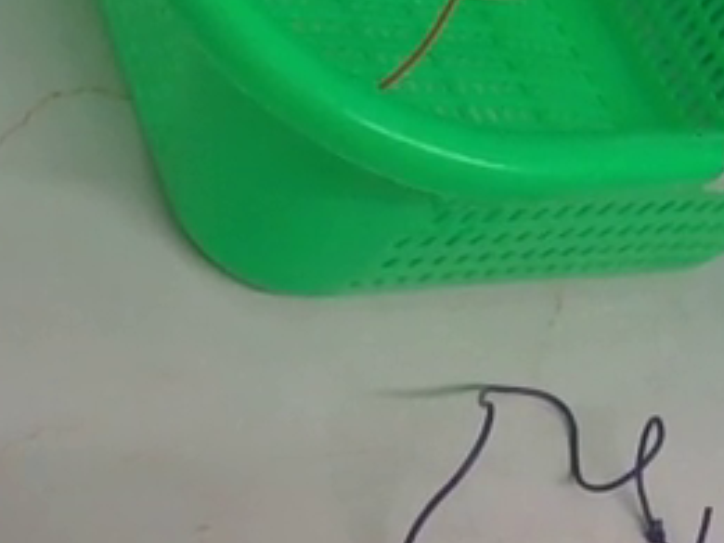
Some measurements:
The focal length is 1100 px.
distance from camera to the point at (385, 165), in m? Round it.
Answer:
0.20 m
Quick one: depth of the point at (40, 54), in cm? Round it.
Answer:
30 cm
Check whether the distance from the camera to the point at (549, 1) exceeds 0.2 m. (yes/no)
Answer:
yes
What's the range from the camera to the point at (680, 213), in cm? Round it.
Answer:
28 cm
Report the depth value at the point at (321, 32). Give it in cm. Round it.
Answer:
35 cm
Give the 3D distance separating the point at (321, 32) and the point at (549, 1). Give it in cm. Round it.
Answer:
11 cm
